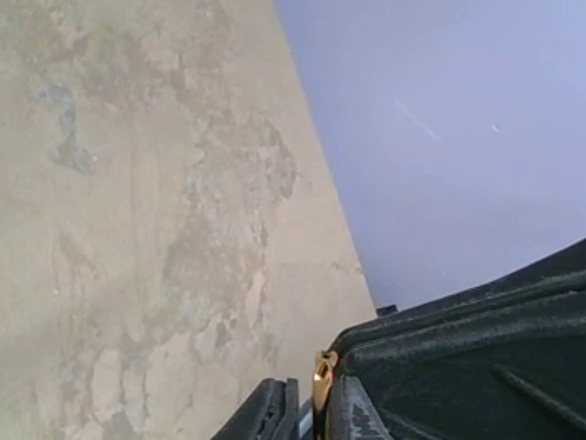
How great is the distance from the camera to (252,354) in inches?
22.01

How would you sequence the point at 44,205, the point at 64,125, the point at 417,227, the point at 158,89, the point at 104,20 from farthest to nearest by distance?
the point at 417,227
the point at 158,89
the point at 104,20
the point at 64,125
the point at 44,205

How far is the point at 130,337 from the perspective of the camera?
1.469 feet

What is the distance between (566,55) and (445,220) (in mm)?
200

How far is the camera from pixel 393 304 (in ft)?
2.603

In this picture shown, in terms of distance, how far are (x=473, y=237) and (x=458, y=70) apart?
16.9cm

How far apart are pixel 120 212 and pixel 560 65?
42.9cm

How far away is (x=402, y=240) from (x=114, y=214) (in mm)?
385

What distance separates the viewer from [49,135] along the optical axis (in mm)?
433

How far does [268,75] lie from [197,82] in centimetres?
12.5

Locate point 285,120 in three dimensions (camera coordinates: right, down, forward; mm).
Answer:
(-6, -94, 700)

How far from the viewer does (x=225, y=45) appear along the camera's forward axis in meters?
0.637

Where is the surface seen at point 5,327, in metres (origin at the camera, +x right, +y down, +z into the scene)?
(-0.146, 0.055, 0.373)

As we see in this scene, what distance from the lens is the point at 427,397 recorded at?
0.150 m

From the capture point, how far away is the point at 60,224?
42.4 cm

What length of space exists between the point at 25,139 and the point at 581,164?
0.496m

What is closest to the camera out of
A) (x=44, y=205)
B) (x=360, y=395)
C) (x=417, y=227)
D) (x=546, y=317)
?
(x=360, y=395)

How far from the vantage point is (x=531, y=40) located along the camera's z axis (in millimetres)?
664

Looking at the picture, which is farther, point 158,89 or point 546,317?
point 158,89

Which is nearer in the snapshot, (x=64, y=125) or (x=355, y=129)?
(x=64, y=125)

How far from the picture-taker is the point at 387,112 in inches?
29.17

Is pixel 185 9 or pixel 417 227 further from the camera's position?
pixel 417 227

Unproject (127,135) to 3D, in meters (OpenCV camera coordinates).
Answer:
(-0.110, -0.055, 0.495)
